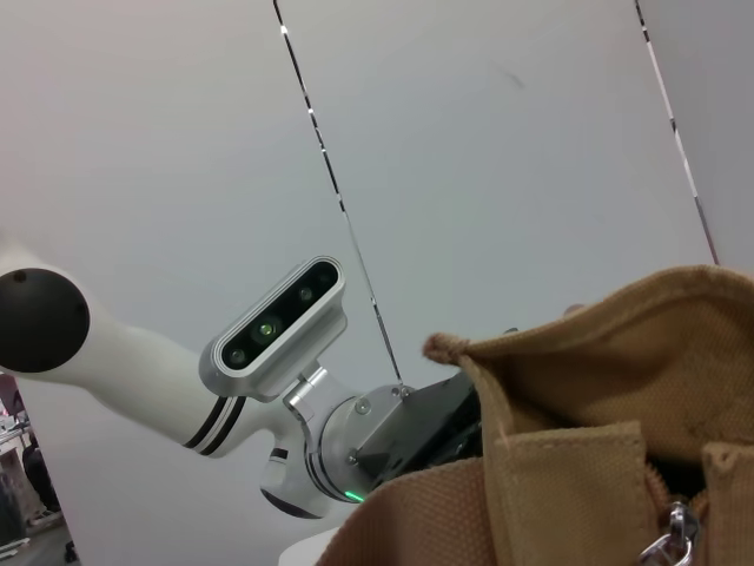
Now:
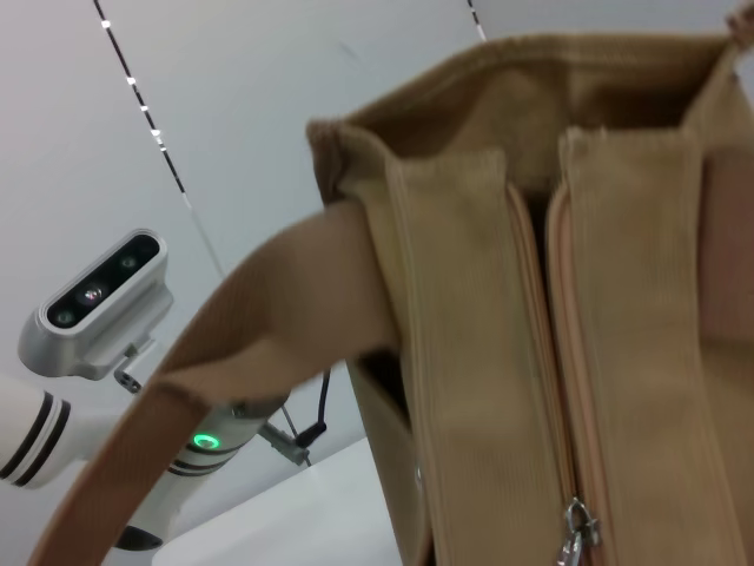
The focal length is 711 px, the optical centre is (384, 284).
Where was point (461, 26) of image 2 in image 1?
[633, 61]
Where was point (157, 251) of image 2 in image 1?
[335, 281]
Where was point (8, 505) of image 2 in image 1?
[156, 488]
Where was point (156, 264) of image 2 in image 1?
[333, 294]
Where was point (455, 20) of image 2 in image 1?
[627, 55]
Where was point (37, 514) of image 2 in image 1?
[180, 501]
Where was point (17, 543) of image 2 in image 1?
[159, 525]
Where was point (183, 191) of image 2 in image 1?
[341, 210]
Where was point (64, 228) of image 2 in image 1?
[232, 237]
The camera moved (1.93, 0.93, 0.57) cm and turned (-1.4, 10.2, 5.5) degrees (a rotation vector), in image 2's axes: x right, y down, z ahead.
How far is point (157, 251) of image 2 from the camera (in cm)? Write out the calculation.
In image 1: (335, 281)
Lens distortion: small
With the camera's turn undone = (335, 281) rotated by (1.4, -10.2, -5.5) degrees = (204, 274)
Parallax in x = 204 - 157 = 47 px
Pixels from centre = 204 - 384 = -180 px
Depth = (focal length * move right - pixels from centre * move ahead) / parallax = (711 * 1.93 - (-180) * 0.57) / 47 = (1372.23 - (-102.6)) / 47 = 1474.83 / 47 = 31.4 cm
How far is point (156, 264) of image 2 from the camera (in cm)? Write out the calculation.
In image 1: (333, 294)
Lens distortion: small
With the camera's turn undone = (333, 294) rotated by (1.4, -10.2, -5.5) degrees = (203, 288)
Parallax in x = 203 - 156 = 47 px
Pixels from centre = 203 - 384 = -181 px
Depth = (focal length * move right - pixels from centre * move ahead) / parallax = (711 * 1.93 - (-181) * 0.57) / 47 = (1372.23 - (-103.17)) / 47 = 1475.4 / 47 = 31.4 cm
